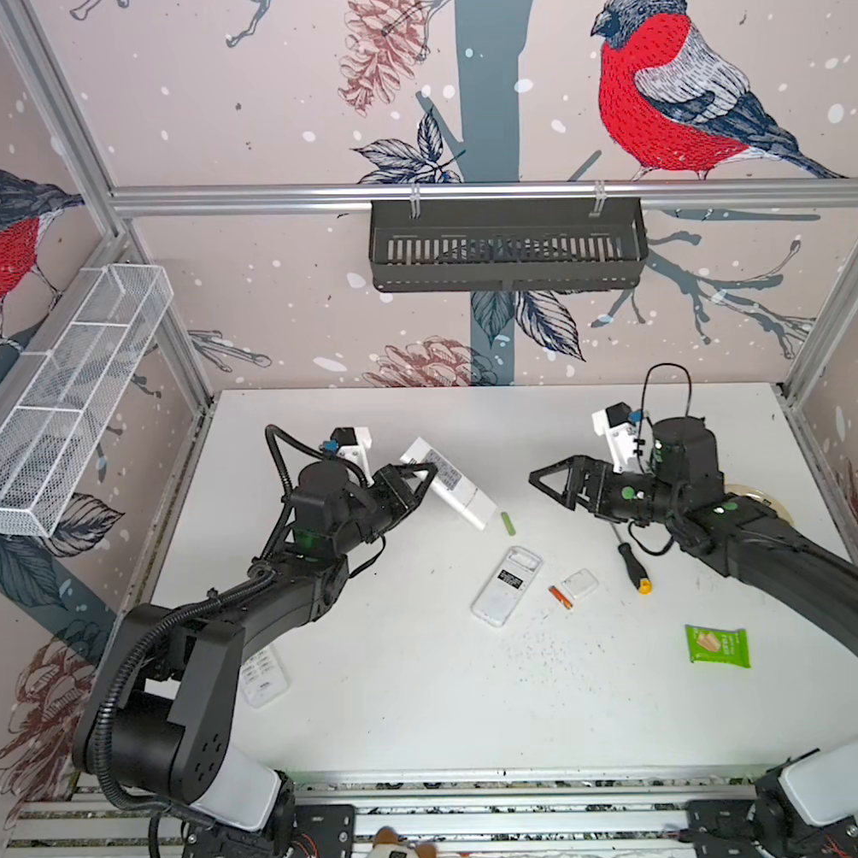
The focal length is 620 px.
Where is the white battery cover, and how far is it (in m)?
(581, 582), 0.960 m
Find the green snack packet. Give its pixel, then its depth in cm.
(705, 645), 88.9 cm
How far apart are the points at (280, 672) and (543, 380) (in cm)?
72.2
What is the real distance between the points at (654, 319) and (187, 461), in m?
0.924
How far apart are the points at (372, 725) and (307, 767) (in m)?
0.094
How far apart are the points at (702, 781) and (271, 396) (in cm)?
97.3
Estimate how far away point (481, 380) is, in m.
1.254
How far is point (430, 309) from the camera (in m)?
1.136
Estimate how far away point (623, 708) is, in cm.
84.6
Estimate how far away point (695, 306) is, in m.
1.136
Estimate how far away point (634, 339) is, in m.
1.190
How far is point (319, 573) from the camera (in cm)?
67.2
